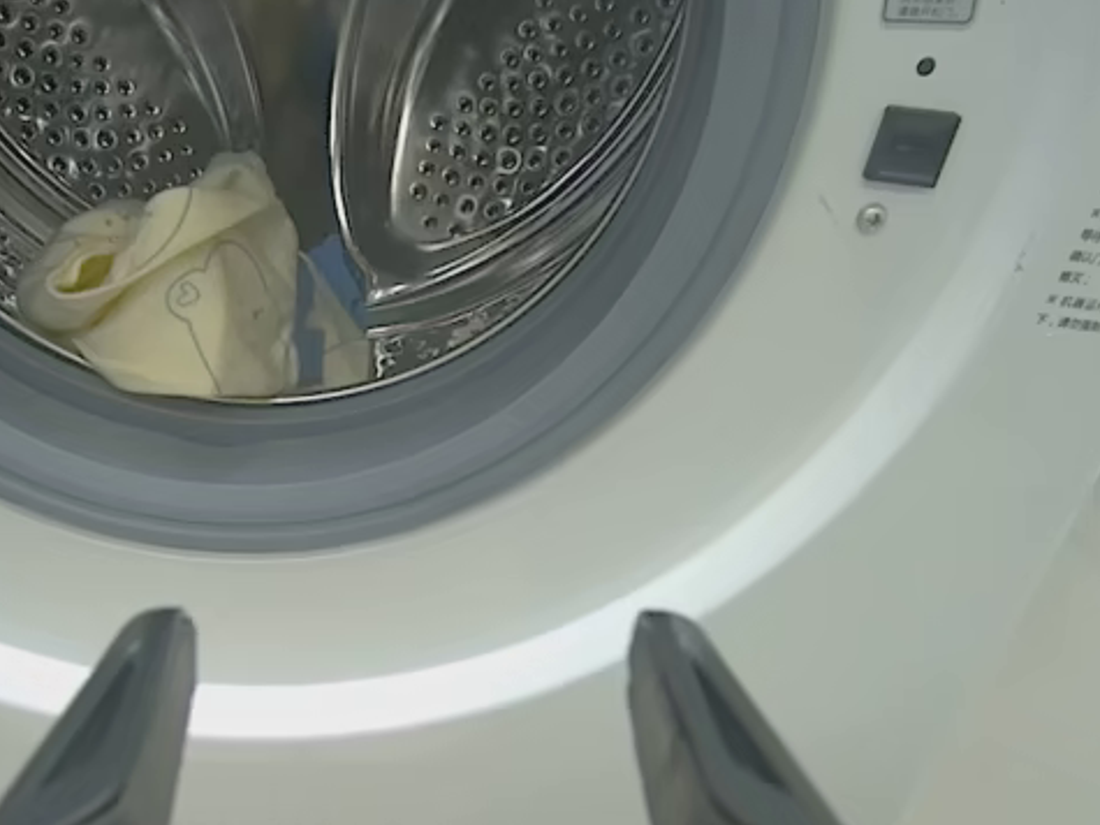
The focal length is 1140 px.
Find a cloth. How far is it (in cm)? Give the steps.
Pixel: (172, 288)
Edge pixels: (146, 199), (230, 398)
Span in the image = √((230 − 146)² + (398 − 199)²) = 216 px
True span ≈ 7.9 cm
Depth = focal length × true span ÷ span in the image = 1140 × 7.9 ÷ 216 = 41.7 cm
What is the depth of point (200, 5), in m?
0.406
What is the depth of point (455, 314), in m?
0.411
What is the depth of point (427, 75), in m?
0.394
